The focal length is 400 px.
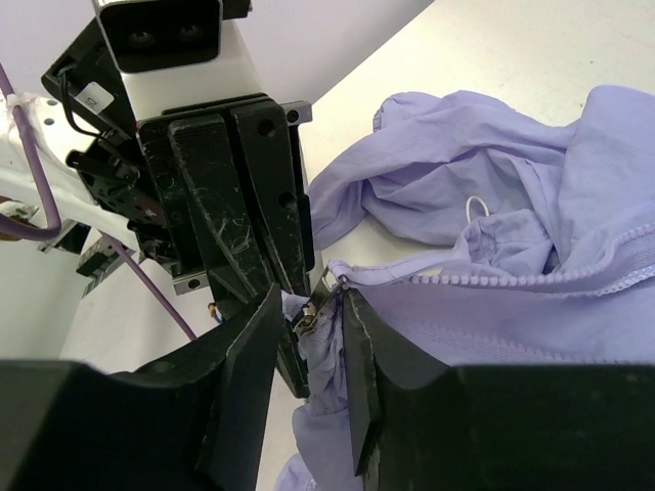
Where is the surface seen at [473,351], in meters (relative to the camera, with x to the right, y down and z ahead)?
(0.063, 0.044, 0.174)

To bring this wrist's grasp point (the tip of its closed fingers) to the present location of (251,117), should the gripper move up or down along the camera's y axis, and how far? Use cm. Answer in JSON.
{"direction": "up", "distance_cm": 7.2}

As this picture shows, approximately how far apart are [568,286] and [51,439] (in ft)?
0.650

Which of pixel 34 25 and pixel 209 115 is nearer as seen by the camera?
pixel 209 115

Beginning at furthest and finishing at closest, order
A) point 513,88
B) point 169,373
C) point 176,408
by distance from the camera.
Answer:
point 513,88
point 169,373
point 176,408

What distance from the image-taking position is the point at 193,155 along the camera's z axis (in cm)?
16.0

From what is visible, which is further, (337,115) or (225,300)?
(337,115)

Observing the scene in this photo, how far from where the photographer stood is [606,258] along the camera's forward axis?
18.2 cm

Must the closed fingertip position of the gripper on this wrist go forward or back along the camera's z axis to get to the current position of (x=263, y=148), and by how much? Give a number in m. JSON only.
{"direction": "forward", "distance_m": 0.021}

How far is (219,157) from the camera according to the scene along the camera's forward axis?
164 mm

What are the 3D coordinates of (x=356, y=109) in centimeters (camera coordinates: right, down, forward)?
(3.9, -19.1, 53.9)

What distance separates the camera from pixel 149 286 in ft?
1.320

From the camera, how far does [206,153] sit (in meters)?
0.161

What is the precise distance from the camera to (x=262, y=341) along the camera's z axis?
94 millimetres

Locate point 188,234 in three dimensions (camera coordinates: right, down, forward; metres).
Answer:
(-0.072, -0.009, 0.206)

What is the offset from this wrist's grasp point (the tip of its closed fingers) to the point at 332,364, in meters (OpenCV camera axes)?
(0.008, 0.028, 0.007)

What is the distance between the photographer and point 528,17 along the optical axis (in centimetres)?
40.9

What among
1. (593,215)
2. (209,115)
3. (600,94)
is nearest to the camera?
(209,115)

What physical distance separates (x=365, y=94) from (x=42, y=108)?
0.380 m

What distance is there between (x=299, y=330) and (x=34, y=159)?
261 millimetres

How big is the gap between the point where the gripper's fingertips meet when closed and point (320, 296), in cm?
1.0

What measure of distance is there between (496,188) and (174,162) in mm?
222

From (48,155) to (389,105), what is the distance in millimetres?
301

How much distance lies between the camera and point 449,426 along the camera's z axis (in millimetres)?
31

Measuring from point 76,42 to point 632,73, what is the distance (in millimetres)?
372

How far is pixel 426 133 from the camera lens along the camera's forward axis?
329 mm

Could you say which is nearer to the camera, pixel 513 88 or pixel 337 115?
pixel 513 88
